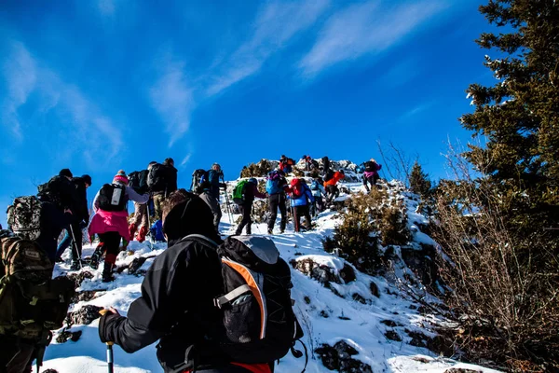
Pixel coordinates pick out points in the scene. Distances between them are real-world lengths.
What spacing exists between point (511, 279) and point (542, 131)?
11.7ft

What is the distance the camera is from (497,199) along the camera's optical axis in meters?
6.54

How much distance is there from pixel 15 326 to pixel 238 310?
2.06 m

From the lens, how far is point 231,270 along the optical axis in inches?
68.4

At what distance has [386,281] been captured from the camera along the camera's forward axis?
936 cm

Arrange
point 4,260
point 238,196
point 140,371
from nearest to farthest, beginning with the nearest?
point 4,260, point 140,371, point 238,196

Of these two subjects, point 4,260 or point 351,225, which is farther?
point 351,225

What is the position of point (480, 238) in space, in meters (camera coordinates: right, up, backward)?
(3.36, -0.87, -5.14)

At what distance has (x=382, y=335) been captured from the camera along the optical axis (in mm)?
6160

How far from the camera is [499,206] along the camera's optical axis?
22.1 feet

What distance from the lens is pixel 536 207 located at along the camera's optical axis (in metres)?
6.79

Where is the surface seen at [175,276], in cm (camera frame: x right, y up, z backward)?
(-58, -51, -173)

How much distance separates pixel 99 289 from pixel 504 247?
6.99 m

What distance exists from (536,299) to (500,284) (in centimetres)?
52

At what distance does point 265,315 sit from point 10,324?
7.16ft

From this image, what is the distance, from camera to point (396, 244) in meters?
10.6

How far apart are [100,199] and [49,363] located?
9.12 feet

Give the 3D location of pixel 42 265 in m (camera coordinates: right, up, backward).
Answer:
(-2.11, -0.70, -2.73)

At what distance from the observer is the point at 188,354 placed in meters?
1.70

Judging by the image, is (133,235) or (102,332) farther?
(133,235)

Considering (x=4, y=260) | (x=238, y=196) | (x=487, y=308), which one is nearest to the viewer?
(x=4, y=260)

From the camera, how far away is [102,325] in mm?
1962

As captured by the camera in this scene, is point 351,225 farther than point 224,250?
Yes
